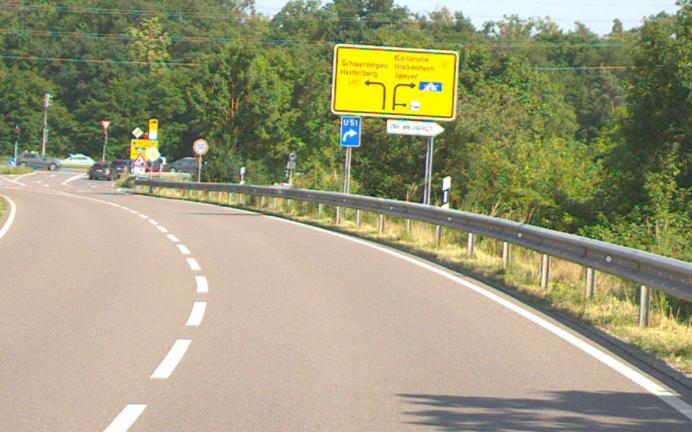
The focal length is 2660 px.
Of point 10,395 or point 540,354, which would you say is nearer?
point 10,395

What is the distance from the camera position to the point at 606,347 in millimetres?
21347

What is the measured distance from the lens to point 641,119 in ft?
161

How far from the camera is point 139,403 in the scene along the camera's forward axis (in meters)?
16.5

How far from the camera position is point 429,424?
15.5 m

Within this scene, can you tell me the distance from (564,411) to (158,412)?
246 cm

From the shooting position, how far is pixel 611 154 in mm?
61259

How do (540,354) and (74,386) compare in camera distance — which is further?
(540,354)

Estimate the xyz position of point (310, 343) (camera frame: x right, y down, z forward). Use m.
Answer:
(-0.29, 1.04, 21.88)

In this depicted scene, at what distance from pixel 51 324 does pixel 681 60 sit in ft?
88.9

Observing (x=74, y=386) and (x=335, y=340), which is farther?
(x=335, y=340)

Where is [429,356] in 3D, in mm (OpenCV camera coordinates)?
(637, 1072, 20407)

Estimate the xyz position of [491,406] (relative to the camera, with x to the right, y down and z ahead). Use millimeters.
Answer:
(894, 1173, 16400)

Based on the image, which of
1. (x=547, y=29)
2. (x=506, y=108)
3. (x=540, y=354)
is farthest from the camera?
(x=506, y=108)

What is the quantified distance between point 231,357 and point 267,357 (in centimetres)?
27

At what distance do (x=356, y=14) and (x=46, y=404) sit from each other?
52.0 m

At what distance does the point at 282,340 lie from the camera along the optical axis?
2220 centimetres

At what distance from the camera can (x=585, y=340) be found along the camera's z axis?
22293 millimetres

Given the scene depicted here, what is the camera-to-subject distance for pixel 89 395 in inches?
675

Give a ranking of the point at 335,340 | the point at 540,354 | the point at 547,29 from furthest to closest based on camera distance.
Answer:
the point at 547,29
the point at 335,340
the point at 540,354

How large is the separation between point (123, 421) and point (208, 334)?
295 inches

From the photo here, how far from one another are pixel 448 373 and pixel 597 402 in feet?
7.10

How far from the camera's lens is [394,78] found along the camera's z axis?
2689 inches
